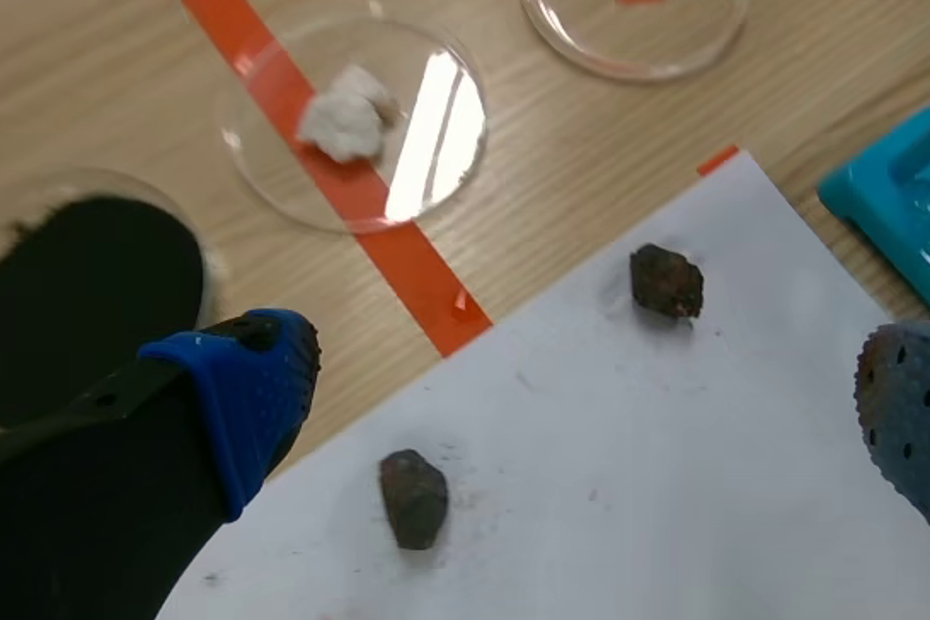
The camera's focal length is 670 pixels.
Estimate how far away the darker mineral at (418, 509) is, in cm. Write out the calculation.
True span ≈ 2.9 cm
Edge pixels: (405, 449), (427, 547)
Span in the image = √((427 − 405)² + (547 − 449)²) = 100 px
Distance = focal length × true span / span in the image = 670 × 2.9 / 100 = 19.4 cm
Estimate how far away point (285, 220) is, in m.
0.230
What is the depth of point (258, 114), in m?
0.241
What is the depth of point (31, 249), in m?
0.219
